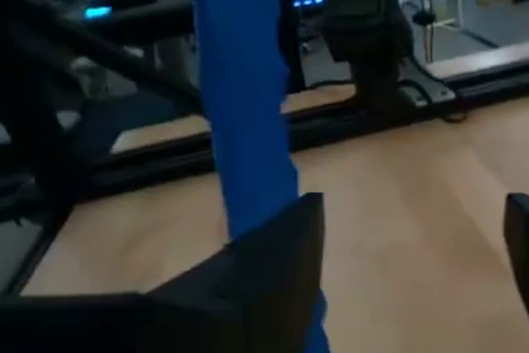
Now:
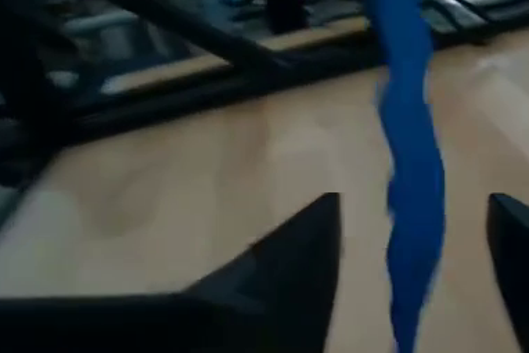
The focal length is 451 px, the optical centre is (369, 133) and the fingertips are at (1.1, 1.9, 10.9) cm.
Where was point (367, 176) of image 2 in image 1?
[350, 238]
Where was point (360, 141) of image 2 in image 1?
[342, 211]
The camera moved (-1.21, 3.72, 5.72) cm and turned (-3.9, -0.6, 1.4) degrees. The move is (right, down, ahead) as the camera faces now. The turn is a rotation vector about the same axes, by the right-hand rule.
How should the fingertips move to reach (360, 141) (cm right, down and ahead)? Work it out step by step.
Match in image 1: (342, 211)
Lens distortion: small
With the camera's turn undone = (342, 211) rotated by (3.9, 0.6, -1.4) degrees = (348, 180)
Parallax in y = 180 - 141 = 39 px
Pixels from centre = 180 - 133 = 47 px
Depth = (focal length * move down - pixels from centre * move ahead) / parallax = (451 * 3.72 - 47 * 5.72) / 39 = (1677.72 - 268.84) / 39 = 1408.88 / 39 = 36.1 cm
Right of the camera = (x - centre x) * depth / focal length = (360 - 369) * 36.1 / 451 = -0.7 cm
Down from the camera = (y - centre y) * depth / focal length = (141 - 133) * 36.1 / 451 = 0.6 cm
Offset = (right, down, depth) - fingertips = (-0.7, 0.6, 36.1) - (1.1, 1.9, 10.9) = (-1.8, -1.3, 25.2) cm
Between the fingers? no
